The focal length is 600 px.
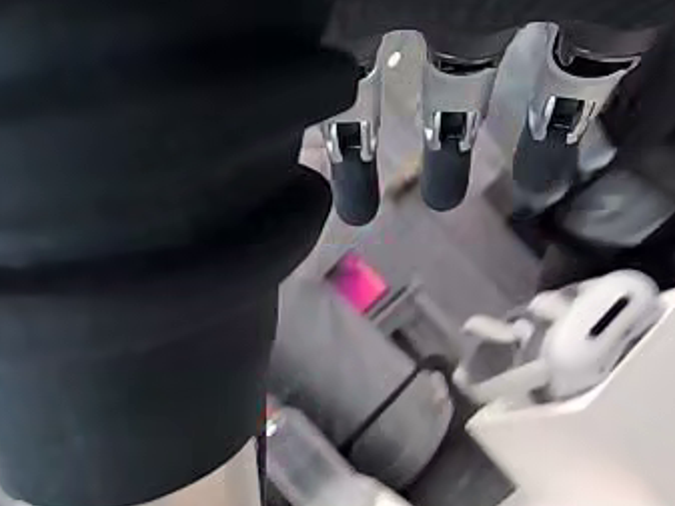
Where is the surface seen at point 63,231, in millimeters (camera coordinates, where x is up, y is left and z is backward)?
(2, 23, -53)

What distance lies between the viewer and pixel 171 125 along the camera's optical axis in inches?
1.95

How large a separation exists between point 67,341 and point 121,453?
0.049 ft

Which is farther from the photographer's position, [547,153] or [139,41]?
[547,153]

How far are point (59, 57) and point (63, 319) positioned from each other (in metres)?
0.022

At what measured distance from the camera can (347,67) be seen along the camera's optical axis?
0.063 metres

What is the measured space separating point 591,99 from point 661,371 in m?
0.556

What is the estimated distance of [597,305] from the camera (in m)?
0.632

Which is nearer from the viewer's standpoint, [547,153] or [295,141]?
[295,141]

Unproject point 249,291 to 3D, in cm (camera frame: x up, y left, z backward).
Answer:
(-0.4, 0.8, -6.0)

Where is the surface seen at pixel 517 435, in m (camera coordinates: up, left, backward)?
(-0.219, -0.218, -0.720)

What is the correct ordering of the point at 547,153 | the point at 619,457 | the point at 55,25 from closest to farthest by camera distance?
1. the point at 55,25
2. the point at 547,153
3. the point at 619,457

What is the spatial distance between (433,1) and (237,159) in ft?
0.120

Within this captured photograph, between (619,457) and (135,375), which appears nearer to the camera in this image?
(135,375)

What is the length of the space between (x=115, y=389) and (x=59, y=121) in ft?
0.086

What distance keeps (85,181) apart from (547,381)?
2.128 feet

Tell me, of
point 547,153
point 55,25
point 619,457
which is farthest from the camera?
point 619,457

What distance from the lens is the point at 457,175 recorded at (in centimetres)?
18.3

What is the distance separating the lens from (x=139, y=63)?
4.7 centimetres

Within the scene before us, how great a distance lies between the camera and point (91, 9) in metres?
0.044

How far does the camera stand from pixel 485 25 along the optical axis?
0.079m

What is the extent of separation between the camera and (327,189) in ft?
0.227

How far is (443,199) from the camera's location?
18.5 cm
